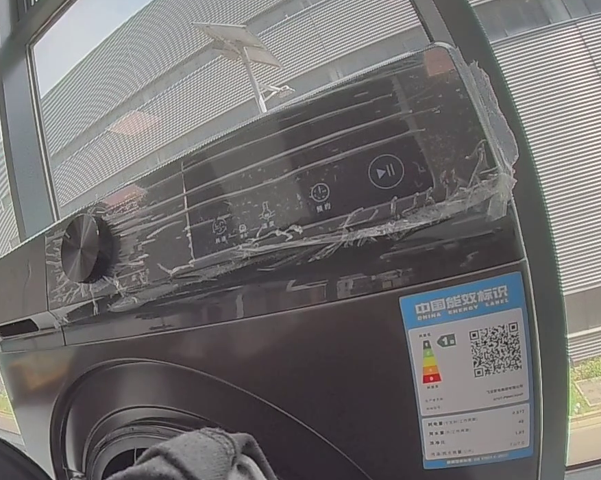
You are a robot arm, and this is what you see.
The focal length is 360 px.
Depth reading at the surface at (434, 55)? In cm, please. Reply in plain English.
18.8 cm.
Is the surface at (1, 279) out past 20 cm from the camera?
Yes.
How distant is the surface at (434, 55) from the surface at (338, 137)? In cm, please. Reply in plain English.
Looks like 7.2 cm.
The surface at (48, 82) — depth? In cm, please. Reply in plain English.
Depth: 122.4 cm.
